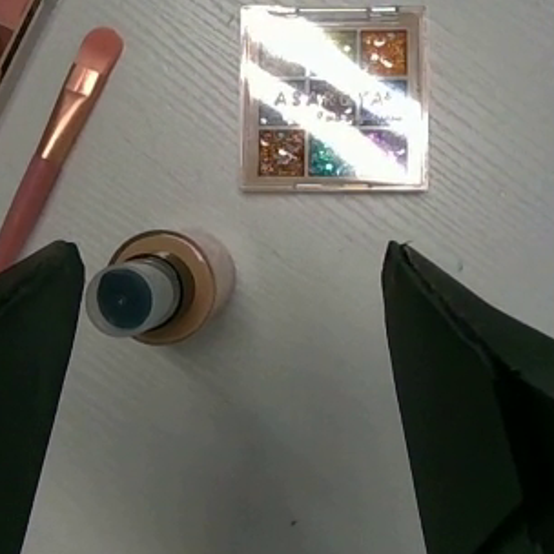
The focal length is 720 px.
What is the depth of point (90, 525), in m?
0.27
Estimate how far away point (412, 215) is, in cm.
27.2
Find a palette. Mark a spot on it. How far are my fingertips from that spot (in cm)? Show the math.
Where the fingertips would meet: pixel (230, 261), depth ~ 14.9 cm
Palette: pixel (330, 75), depth ~ 27.6 cm
Ahead = object depth - fingertip depth = 27.6 - 14.9 = 12.7 cm
Right of the fingertips ~ 3.3 cm
Down from the fingertips ~ -5.8 cm
Straight-line distance = sqrt(ahead**2 + right**2 + down**2) = sqrt(12.7**2 + 3.3**2 + (-5.8)**2) = 14.3 cm
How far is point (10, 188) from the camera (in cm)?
28.5
